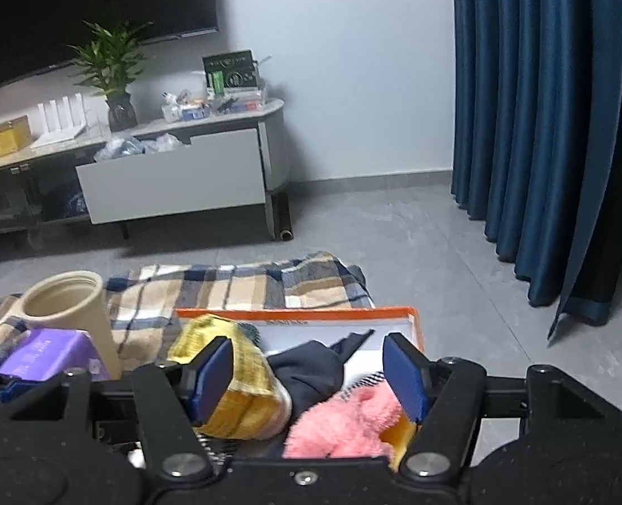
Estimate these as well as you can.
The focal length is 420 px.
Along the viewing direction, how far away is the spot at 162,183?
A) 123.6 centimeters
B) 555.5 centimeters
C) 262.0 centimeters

A

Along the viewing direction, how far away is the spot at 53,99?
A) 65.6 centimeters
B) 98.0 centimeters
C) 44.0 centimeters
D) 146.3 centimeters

D

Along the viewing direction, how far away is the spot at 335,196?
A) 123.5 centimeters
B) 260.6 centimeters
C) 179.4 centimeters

C

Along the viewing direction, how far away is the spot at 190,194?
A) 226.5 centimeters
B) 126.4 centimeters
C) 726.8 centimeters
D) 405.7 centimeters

B

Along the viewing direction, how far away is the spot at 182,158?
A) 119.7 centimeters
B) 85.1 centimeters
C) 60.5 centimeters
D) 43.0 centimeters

A

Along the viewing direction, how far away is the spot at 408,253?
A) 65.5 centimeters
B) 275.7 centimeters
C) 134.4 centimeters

C

